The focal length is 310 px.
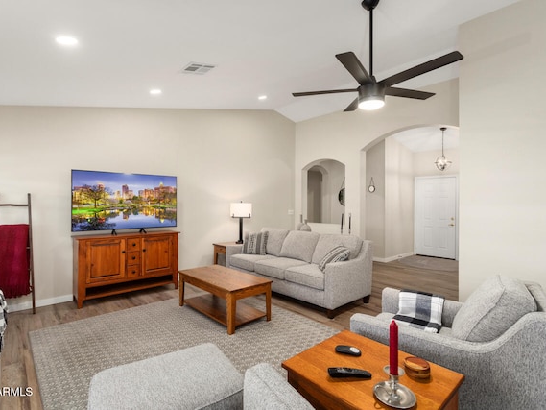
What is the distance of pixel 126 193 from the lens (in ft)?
14.5

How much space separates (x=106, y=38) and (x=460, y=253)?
3.95 metres

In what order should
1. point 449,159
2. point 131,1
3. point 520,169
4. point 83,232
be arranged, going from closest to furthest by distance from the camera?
point 131,1 < point 520,169 < point 83,232 < point 449,159

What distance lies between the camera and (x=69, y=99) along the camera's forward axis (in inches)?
148

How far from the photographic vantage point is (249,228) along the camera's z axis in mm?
5967

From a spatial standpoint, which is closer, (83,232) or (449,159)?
(83,232)

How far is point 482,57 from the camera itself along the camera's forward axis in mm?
3134

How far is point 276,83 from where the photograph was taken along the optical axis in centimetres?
429

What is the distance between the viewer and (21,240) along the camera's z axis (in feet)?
11.9

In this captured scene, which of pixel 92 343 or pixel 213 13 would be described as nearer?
pixel 213 13

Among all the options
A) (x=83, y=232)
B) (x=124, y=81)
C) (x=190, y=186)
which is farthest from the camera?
(x=190, y=186)

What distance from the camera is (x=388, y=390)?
1.29 m

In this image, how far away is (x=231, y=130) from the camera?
223 inches

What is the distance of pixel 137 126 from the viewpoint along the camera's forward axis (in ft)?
15.3

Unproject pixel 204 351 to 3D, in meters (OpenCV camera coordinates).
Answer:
(-0.41, 0.88, 1.85)

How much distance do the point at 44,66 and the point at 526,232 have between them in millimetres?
4664

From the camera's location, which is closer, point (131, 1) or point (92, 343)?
point (131, 1)

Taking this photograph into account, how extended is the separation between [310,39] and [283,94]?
1.83 m

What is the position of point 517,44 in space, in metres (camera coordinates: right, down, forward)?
(2.29, -1.50, 2.91)

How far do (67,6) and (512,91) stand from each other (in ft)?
12.3

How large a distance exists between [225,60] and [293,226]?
4.01 m

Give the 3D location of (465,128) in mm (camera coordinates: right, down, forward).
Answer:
(2030, -809, 3263)

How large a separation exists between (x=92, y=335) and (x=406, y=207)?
7.24 metres
